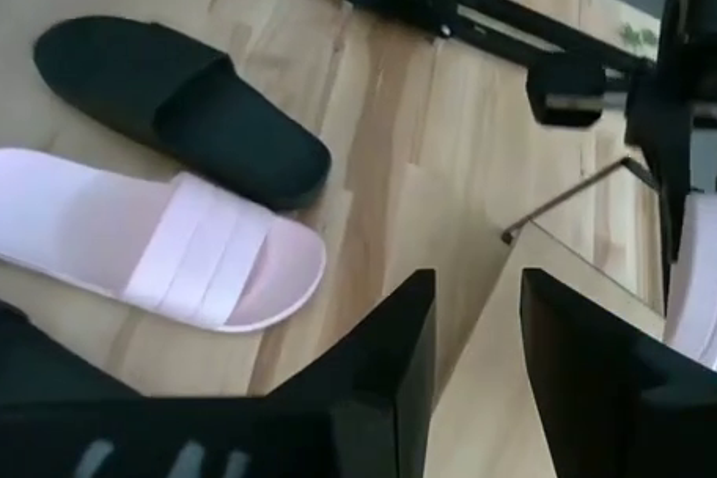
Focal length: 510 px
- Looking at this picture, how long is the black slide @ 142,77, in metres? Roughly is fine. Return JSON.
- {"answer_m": 0.24}
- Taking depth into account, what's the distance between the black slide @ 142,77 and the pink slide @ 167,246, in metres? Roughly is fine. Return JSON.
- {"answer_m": 0.13}
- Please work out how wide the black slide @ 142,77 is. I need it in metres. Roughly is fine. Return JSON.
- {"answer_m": 0.09}
